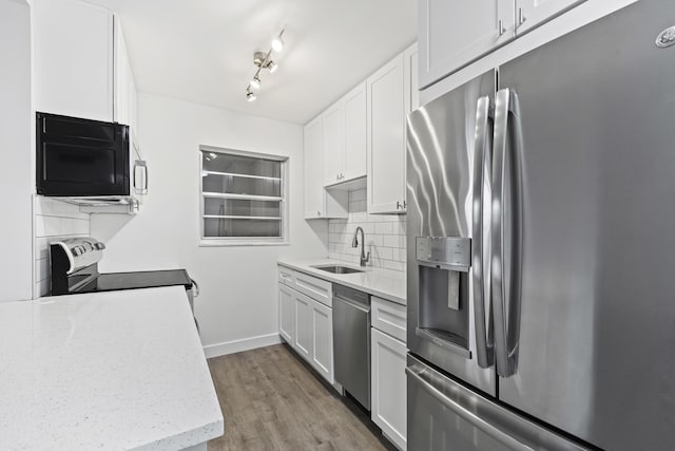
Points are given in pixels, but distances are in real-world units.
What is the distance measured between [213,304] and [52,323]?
6.33 ft

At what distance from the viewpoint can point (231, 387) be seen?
8.07 feet

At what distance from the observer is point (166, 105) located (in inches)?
112

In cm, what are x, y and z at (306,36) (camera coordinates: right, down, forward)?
(-20, -121, 197)

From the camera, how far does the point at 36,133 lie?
148cm

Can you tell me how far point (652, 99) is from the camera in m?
0.63

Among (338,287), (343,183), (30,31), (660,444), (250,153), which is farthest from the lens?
(250,153)

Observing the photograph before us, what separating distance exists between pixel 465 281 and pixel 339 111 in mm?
2242

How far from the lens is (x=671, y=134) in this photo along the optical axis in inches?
23.7

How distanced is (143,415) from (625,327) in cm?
100

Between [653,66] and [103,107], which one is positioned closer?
[653,66]

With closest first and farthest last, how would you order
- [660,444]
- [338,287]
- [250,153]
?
[660,444]
[338,287]
[250,153]

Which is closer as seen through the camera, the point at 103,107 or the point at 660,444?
the point at 660,444

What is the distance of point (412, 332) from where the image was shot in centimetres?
129

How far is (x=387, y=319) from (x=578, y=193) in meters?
1.16

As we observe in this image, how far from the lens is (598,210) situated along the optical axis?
0.71 meters

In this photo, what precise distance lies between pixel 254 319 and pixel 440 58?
9.50 ft

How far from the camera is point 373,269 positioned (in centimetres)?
274

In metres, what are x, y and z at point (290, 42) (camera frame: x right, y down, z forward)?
(-0.31, -1.20, 2.03)

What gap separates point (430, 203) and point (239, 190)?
2651 mm

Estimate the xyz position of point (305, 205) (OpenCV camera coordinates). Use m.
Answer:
(-0.37, -0.23, 3.54)

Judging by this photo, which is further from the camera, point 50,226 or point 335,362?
point 335,362

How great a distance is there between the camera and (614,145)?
68 cm
